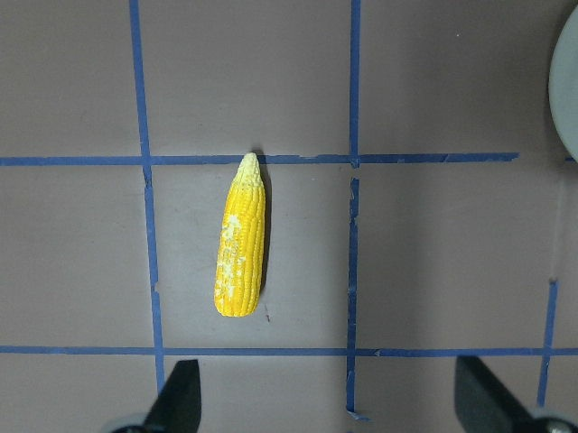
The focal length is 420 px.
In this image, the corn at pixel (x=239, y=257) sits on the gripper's left.
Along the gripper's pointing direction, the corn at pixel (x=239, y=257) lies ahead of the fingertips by 11.9 inches.
